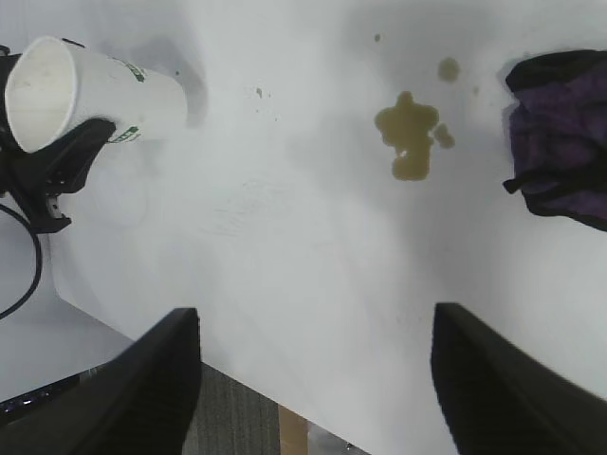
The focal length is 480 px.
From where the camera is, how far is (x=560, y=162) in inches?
9.63

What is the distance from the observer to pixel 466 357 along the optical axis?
0.099m

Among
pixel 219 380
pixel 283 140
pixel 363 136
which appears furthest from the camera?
pixel 219 380

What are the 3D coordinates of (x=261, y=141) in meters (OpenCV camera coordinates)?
(-0.041, -0.069, 0.444)

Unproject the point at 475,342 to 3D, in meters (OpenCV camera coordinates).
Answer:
(0.033, 0.025, 0.096)

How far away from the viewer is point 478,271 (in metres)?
0.322

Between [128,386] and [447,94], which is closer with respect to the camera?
[128,386]

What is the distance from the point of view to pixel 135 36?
1.843ft

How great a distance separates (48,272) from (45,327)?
0.352 ft

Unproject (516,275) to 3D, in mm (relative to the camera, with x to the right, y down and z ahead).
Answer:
(131, 37, 306)

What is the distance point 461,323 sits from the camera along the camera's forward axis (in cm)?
10.5

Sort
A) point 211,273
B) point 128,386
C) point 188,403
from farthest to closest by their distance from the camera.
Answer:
point 211,273, point 188,403, point 128,386

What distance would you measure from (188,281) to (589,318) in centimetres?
40.1

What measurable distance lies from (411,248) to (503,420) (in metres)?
0.274

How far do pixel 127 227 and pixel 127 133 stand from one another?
0.793ft

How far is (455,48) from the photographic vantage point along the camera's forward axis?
313 millimetres

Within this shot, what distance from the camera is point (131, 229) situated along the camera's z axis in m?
0.625

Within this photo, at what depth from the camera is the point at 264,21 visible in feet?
1.387

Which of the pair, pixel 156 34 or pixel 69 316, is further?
pixel 69 316

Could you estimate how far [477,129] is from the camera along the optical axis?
0.310m

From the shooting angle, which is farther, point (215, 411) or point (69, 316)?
point (215, 411)

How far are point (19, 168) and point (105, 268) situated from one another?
32.9 cm

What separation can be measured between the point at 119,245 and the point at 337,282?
0.367m
